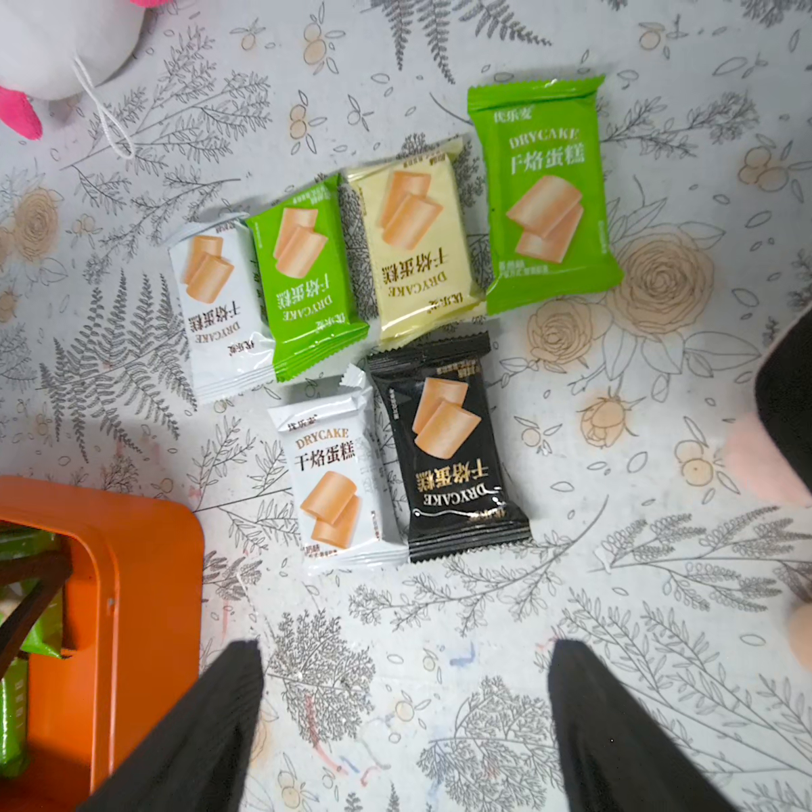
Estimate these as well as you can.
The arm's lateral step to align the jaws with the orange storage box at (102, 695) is 13.3 centimeters to the left.
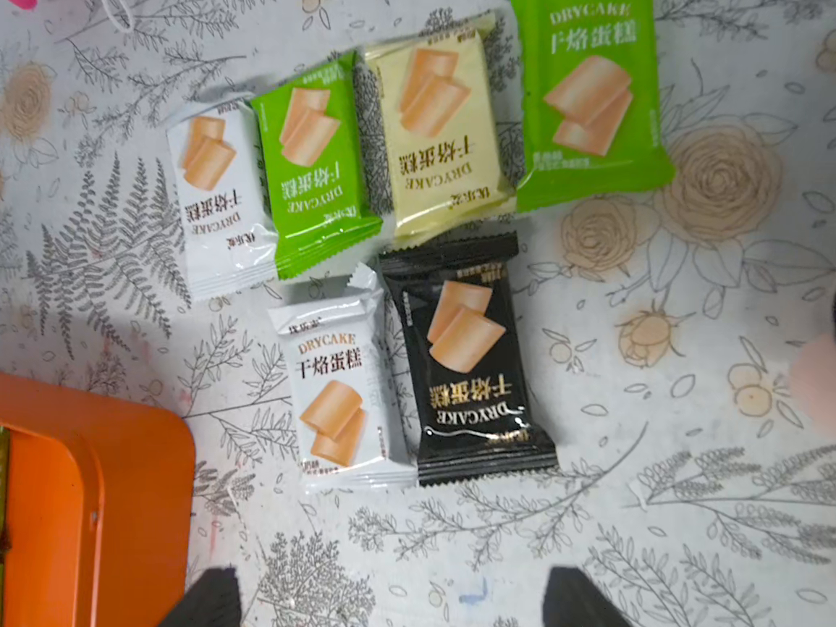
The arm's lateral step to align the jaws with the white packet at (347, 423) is 1.9 centimeters to the left.
